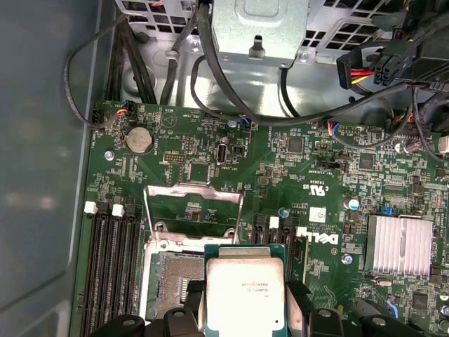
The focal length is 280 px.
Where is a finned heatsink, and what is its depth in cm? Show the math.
Pixel: (400, 241)
Edge pixels: (367, 243), (430, 248)
Size in pixels = √((430 - 367)² + (248 - 243)²) = 63 px
Physical size ≈ 4.7 cm
Distance = focal length × physical size / size in pixels = 280 × 4.7 / 63 = 20.9 cm
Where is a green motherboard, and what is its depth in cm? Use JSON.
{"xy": [304, 182], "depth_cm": 22.0}
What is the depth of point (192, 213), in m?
0.218
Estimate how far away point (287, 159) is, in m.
0.220
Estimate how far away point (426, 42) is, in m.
0.147
